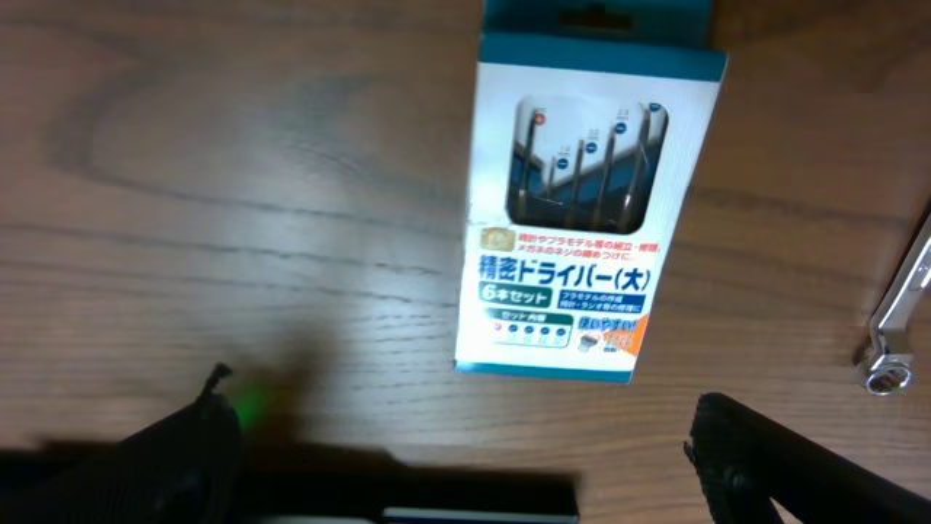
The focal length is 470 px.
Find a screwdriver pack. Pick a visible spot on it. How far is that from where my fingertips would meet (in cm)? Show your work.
Where the fingertips would meet: at (460, 433), depth: about 9.5 cm
Screwdriver pack: at (600, 82), depth: about 14.5 cm
Ahead = object depth - fingertip depth = 14.5 - 9.5 = 5.0 cm
Right of the fingertips: about 4.3 cm
Down from the fingertips: about -9.0 cm
Distance = sqrt(ahead^2 + right^2 + down^2) = sqrt(5.0^2 + 4.3^2 + (-9.0)^2) = 11.2 cm
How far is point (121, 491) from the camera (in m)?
0.066
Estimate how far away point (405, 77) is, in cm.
16.8
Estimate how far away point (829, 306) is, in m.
0.205
